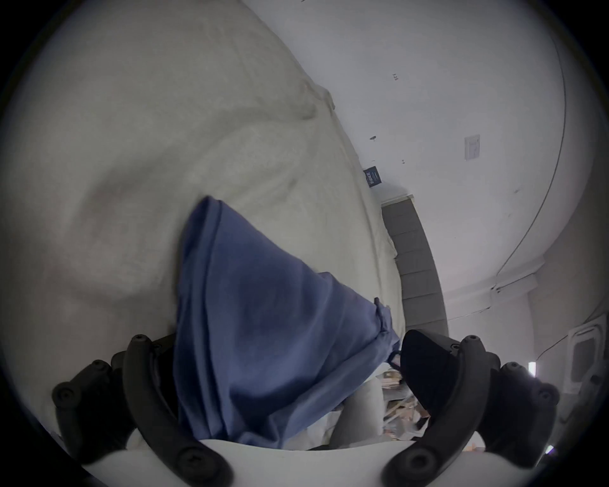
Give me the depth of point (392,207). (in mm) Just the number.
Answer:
1324
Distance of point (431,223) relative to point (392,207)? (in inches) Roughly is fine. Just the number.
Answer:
29
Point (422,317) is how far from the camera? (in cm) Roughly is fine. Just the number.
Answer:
83
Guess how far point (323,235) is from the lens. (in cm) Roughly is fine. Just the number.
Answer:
24
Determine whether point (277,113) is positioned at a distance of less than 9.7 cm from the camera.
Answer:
no
